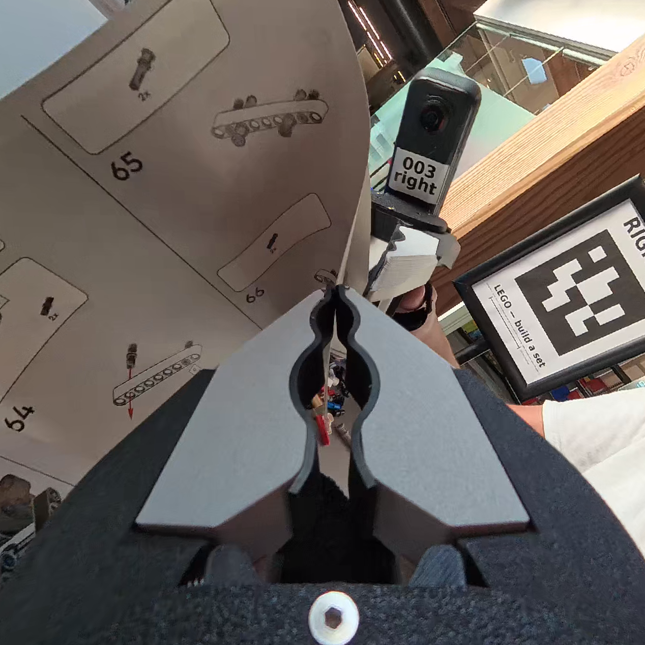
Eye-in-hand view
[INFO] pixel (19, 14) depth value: 310 mm.
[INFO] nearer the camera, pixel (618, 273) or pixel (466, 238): Pixel (618, 273).
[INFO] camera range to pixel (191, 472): 73 mm.
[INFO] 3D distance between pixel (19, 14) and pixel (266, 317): 323 mm.
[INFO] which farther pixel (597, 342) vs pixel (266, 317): Pixel (597, 342).
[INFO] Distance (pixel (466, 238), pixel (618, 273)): 273 mm.
